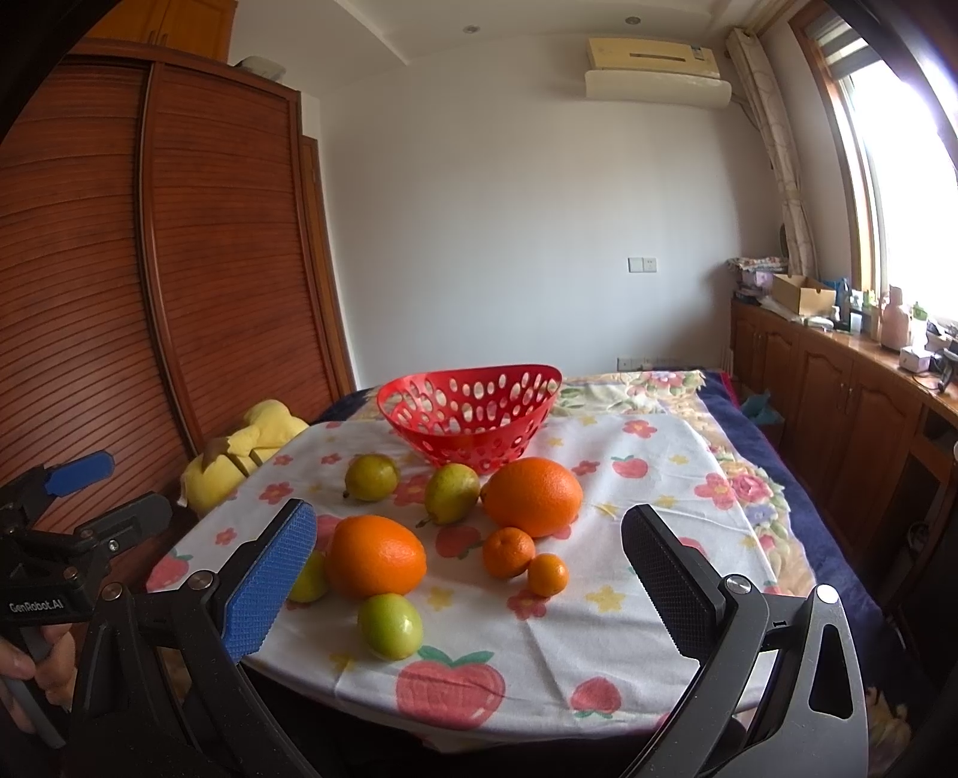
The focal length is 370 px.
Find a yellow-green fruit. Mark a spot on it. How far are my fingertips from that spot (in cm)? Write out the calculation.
Where the fingertips would meet: pixel (472, 498), depth ≈ 12.9 cm
Yellow-green fruit: pixel (454, 485), depth ≈ 36.8 cm
Ahead = object depth − fingertip depth = 36.8 − 12.9 = 23.9 cm
Right of the fingertips ≈ -1.6 cm
Down from the fingertips ≈ 5.3 cm
Total distance = √(ahead² + right² + down²) = √(23.9² + (-1.6)² + 5.3²) = 24.5 cm
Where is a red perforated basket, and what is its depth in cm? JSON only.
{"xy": [477, 417], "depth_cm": 58.1}
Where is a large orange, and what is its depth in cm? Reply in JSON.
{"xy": [374, 555], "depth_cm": 25.9}
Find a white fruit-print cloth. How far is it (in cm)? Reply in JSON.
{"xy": [507, 663], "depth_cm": 21.8}
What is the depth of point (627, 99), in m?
1.453
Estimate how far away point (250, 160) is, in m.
0.893
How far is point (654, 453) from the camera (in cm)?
44.8
